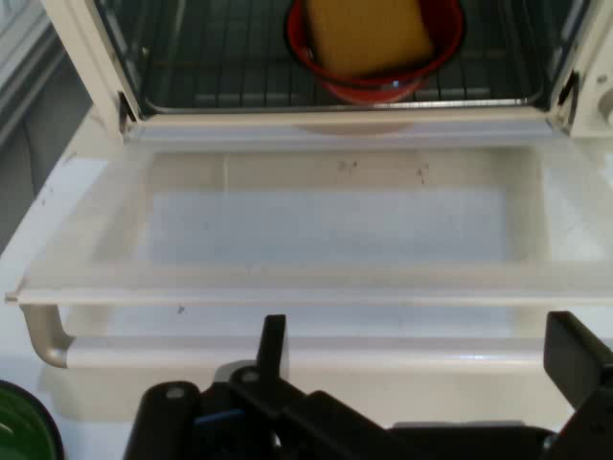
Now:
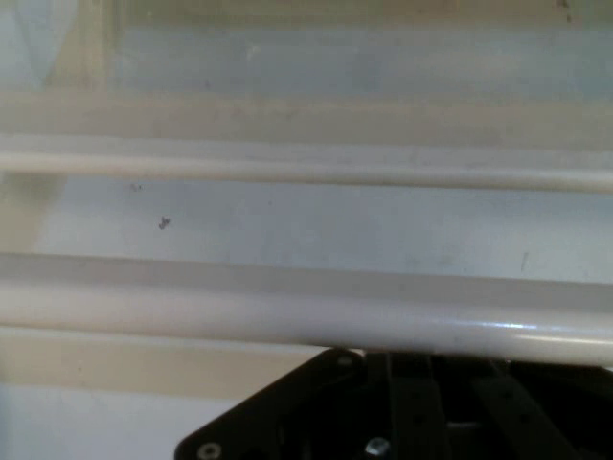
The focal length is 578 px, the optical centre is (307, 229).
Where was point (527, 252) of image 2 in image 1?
[403, 320]
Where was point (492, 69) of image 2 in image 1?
[381, 212]
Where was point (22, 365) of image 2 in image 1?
[91, 405]
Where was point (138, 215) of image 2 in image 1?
[164, 307]
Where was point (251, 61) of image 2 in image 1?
[235, 210]
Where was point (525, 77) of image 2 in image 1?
[400, 217]
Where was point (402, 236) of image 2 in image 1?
[330, 313]
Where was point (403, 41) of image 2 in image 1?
[328, 196]
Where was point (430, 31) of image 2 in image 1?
[344, 190]
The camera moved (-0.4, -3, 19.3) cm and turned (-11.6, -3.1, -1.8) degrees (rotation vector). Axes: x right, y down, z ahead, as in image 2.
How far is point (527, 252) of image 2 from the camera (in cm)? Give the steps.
In image 1: (403, 320)
Lens distortion: small
Corrected for the turn = (403, 320) rotated by (11.6, 3.1, 1.8) degrees = (433, 206)
Parallax in x = 433 - 527 = -94 px
Pixels from centre = 433 - 307 = 126 px
Depth = (focal length * move right - pixels from centre * move ahead) / parallax = (578 * (-0.4) - 126 * 19.3) / (-94) = (-231.2 - 2431.8) / (-94) = -2663 / (-94) = 28.3 cm
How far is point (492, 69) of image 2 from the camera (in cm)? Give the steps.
In image 1: (381, 212)
Lens distortion: small
Corrected for the turn = (381, 212) rotated by (11.6, 3.1, 1.8) degrees = (418, 95)
Parallax in x = 418 - 492 = -74 px
Pixels from centre = 418 - 307 = 111 px
Depth = (focal length * move right - pixels from centre * move ahead) / parallax = (578 * (-0.4) - 111 * 19.3) / (-74) = (-231.2 - 2142.3) / (-74) = -2373.5 / (-74) = 32.1 cm
